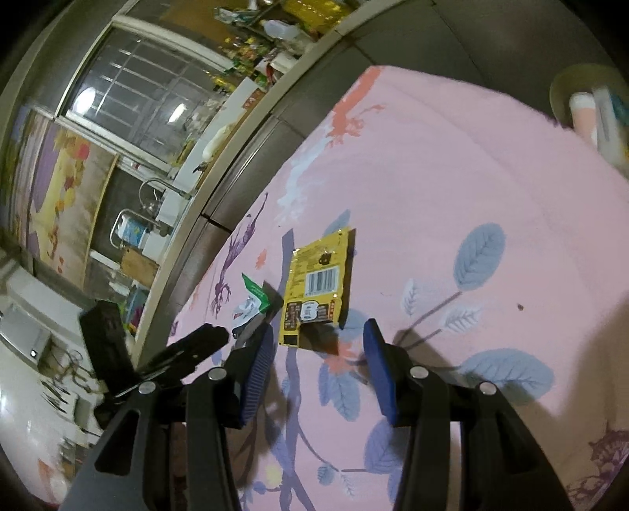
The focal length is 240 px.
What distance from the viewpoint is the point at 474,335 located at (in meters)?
0.095

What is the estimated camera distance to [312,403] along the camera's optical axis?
158 mm

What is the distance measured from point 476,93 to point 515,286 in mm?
162

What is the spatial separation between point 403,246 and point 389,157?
9.9 cm

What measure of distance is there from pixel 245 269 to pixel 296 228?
0.439ft

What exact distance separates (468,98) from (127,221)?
150.4 cm

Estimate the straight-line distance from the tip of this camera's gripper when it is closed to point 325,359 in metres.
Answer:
0.047

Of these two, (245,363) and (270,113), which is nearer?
(245,363)

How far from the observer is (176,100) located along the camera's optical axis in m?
0.918

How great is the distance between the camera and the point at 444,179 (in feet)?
0.456

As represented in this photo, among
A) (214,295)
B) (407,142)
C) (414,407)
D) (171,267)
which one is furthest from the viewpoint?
(171,267)

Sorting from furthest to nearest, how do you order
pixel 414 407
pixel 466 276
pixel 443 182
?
1. pixel 443 182
2. pixel 466 276
3. pixel 414 407

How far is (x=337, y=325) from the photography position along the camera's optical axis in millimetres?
170

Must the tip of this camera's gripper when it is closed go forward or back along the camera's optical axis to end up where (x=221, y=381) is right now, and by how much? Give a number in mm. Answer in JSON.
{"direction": "back", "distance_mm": 57}

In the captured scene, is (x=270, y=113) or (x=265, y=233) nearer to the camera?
(x=265, y=233)

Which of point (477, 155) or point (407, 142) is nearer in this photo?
point (477, 155)

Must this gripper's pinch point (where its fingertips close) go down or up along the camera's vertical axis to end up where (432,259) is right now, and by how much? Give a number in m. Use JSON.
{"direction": "up", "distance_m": 0.042}

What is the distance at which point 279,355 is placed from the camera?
0.208 m

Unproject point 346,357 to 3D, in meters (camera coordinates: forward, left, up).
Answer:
(0.152, -0.020, -0.060)

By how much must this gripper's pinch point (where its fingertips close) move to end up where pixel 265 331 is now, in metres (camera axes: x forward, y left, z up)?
(-0.018, 0.026, 0.006)

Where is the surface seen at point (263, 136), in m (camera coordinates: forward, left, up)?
(0.626, 0.158, 0.388)

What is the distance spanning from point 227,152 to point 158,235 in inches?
32.26

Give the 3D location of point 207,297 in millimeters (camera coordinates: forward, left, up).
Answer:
(499, 244, -66)

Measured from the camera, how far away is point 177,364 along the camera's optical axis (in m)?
0.155

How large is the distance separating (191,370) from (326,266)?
0.480 feet

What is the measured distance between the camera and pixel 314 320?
0.615ft

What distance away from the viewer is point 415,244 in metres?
0.143
